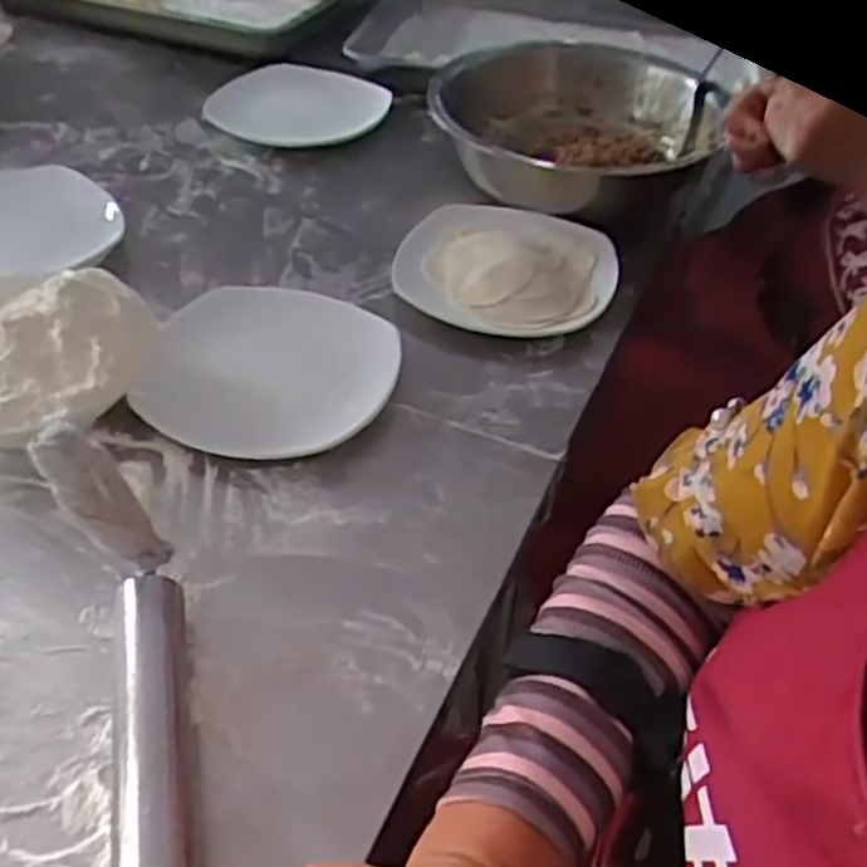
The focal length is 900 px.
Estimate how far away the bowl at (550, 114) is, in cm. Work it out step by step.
Edges: (426, 106), (721, 143)
Physical span ≈ 29.5 cm
Span in the image = √((721 − 426)² + (143 − 106)²) = 297 px
Distance = focal length × physical span ÷ span in the image = 900 × 29.5 ÷ 297 = 89.4 cm
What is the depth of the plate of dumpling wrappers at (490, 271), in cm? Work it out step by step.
Edges: (395, 253), (615, 291)
Physical span ≈ 19.4 cm
Span in the image = √((615 − 395)² + (291 − 253)²) = 223 px
Distance = focal length × physical span ÷ span in the image = 900 × 19.4 ÷ 223 = 78.3 cm
